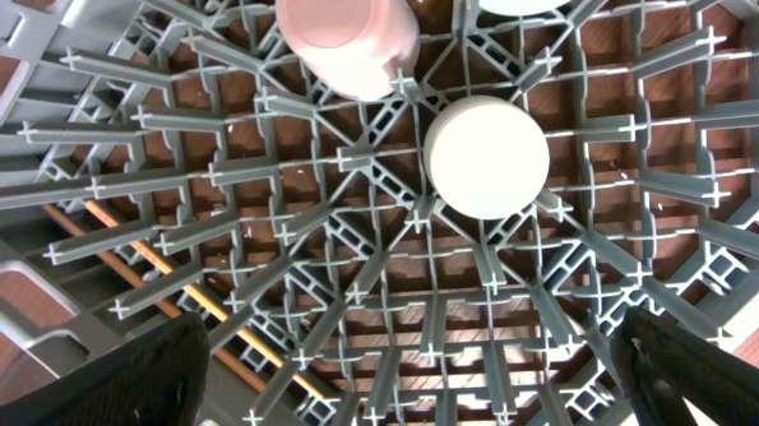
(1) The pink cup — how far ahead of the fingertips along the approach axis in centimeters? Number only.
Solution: 14
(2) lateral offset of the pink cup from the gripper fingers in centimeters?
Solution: 3 to the left
